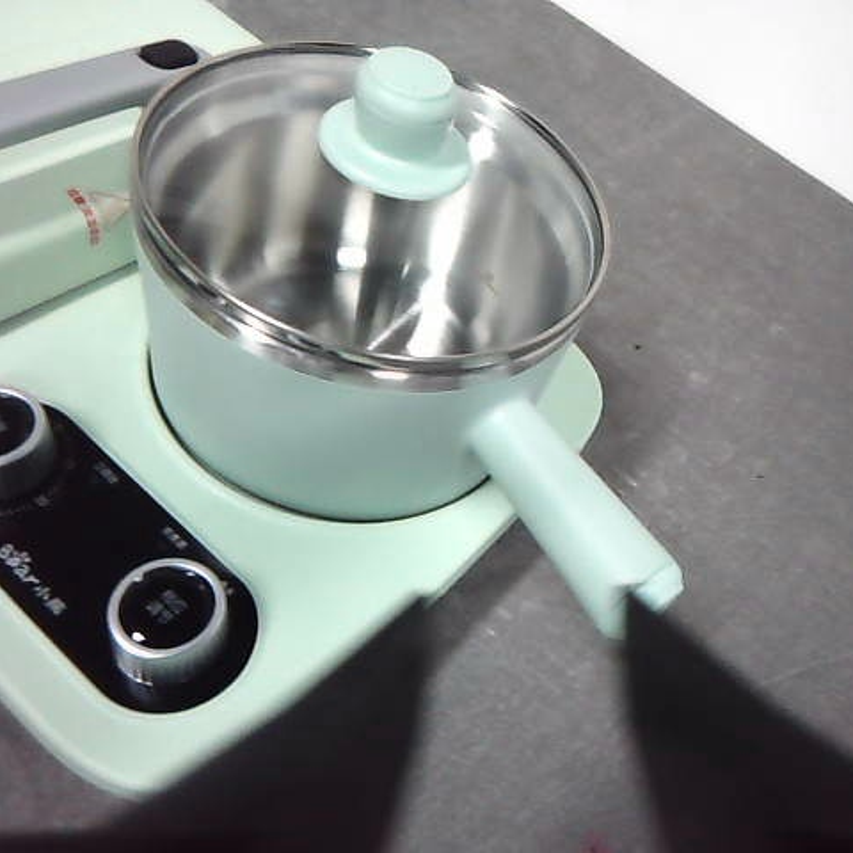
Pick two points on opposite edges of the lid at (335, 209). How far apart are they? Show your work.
Real size ≈ 15.2 cm
Edge pixels: (136, 144), (592, 293)
Size in pixels = √((592 − 136)² + (293 − 144)²) = 480 px
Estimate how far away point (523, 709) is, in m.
0.330
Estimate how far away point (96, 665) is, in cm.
23.9
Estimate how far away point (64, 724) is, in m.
0.229
